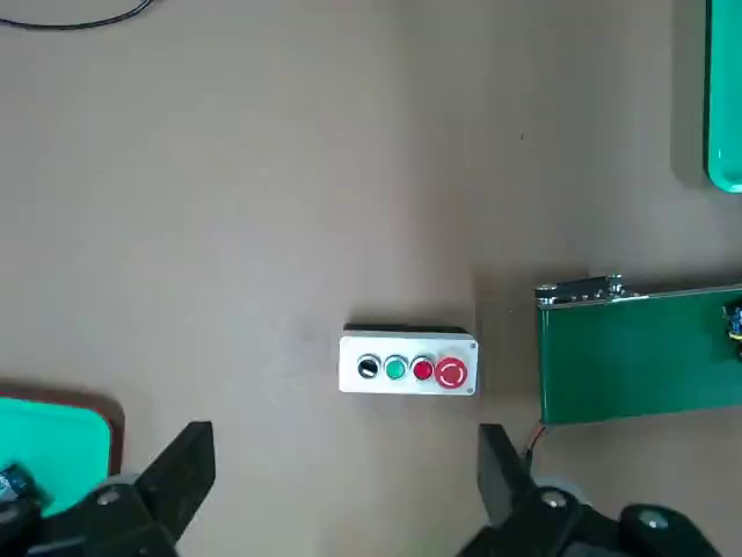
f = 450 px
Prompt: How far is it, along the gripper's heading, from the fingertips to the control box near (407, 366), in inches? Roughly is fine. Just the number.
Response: 15

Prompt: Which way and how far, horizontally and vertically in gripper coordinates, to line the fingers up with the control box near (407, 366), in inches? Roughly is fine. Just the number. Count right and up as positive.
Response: (2, -4)

